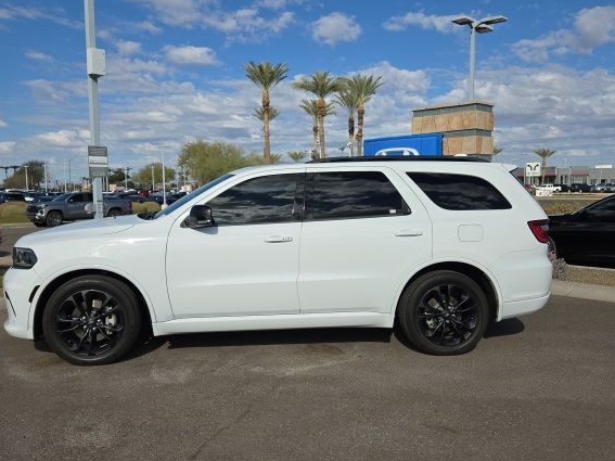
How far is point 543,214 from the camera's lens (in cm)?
528

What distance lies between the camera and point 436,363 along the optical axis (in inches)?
190

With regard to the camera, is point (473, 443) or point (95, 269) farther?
point (95, 269)

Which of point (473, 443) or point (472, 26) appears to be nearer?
point (473, 443)

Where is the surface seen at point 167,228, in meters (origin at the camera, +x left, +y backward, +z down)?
(1.25, -4.75, -0.02)

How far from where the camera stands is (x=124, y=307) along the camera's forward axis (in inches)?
185

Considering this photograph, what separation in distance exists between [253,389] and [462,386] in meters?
1.68

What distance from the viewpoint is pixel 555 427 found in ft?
11.9

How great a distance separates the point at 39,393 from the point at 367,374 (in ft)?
8.76

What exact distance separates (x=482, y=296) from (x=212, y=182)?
2.78 meters

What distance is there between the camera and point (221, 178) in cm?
514

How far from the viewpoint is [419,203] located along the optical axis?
16.5ft

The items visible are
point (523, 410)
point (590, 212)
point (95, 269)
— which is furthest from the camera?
point (590, 212)

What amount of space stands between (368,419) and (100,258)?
104 inches

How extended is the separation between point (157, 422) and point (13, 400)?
1.28 m

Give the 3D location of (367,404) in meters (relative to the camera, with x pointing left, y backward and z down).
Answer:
(-0.44, -3.99, 1.29)

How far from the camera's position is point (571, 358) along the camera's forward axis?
501 cm

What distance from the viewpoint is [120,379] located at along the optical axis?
4.48 meters

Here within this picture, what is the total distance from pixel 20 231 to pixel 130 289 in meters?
21.0

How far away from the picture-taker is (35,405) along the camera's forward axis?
3.99 metres

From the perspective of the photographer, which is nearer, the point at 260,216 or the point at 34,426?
the point at 34,426

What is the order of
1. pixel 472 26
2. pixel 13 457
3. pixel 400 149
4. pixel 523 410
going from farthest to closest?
1. pixel 472 26
2. pixel 400 149
3. pixel 523 410
4. pixel 13 457

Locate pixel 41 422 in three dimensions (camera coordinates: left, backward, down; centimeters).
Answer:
(187, -371, 135)
